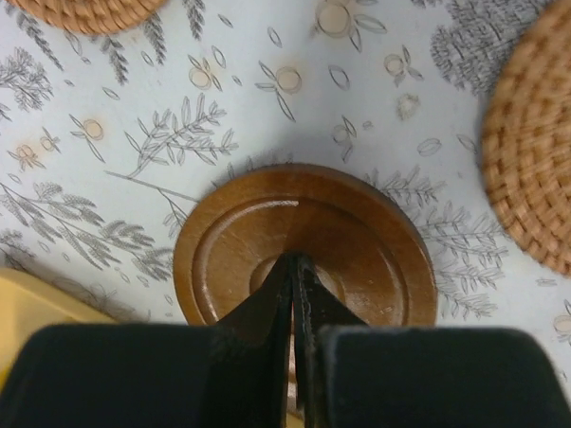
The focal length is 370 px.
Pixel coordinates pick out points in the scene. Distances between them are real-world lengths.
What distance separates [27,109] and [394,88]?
154mm

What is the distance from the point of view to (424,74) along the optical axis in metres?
0.117

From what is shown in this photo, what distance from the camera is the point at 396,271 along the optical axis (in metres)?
0.138

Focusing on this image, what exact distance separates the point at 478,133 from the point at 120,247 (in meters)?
0.160

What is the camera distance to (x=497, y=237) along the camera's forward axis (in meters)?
0.130

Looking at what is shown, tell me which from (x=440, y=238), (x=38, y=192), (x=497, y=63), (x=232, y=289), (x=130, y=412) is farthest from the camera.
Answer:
(x=38, y=192)

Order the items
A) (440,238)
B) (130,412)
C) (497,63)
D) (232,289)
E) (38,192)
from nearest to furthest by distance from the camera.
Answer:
(130,412) → (497,63) → (440,238) → (232,289) → (38,192)

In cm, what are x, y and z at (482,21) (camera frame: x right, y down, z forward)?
(5.8, -5.7, 10.7)

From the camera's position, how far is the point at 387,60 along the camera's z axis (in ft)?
0.387

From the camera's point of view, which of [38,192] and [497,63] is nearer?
[497,63]

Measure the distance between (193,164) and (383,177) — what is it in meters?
0.075

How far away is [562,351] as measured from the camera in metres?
0.139

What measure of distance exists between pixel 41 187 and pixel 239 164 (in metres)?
0.103

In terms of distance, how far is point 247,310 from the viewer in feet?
0.286

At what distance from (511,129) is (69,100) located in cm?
16.6

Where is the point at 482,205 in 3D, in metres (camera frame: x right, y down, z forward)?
(0.069, -0.003, 0.127)

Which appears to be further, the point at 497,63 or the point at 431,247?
the point at 431,247

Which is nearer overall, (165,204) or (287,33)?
(287,33)

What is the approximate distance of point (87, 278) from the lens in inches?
7.61

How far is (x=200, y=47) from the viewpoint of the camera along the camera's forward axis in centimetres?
13.3

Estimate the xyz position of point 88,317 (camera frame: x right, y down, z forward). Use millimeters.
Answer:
(-98, 52, 186)

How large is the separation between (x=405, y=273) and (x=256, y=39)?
9.9cm

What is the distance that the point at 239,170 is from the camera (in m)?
0.147
